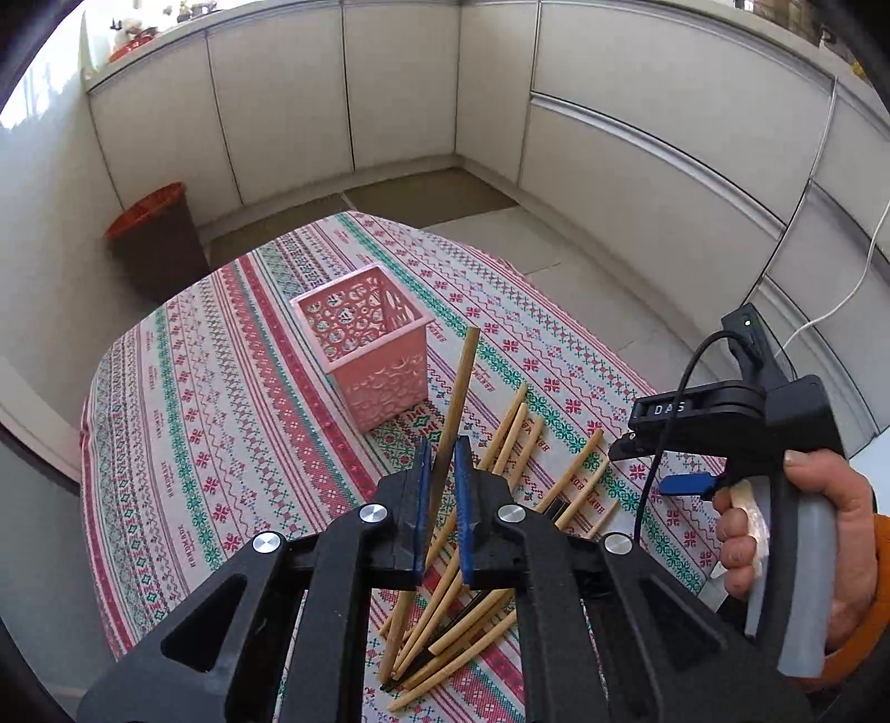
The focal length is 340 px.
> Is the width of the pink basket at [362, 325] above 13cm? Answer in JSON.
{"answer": false}
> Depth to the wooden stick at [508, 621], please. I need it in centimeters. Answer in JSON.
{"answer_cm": 18.3}
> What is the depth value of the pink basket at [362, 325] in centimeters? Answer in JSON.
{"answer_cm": 27.1}
